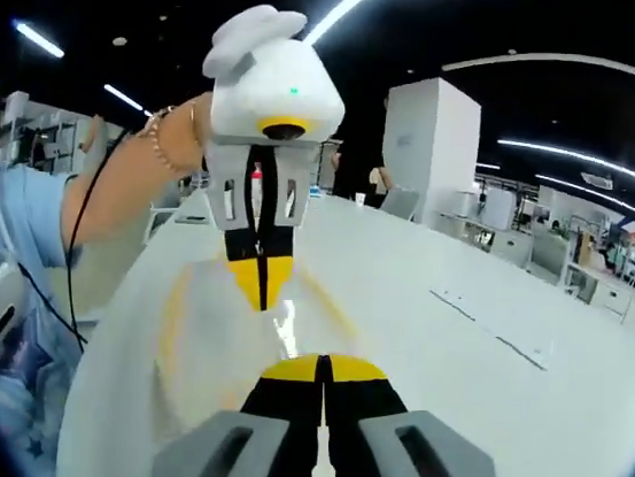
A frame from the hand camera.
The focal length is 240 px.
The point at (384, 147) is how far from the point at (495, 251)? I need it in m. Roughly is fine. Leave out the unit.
2.4

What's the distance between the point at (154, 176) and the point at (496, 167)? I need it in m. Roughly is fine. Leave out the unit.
6.8

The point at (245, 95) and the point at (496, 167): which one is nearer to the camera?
point at (245, 95)

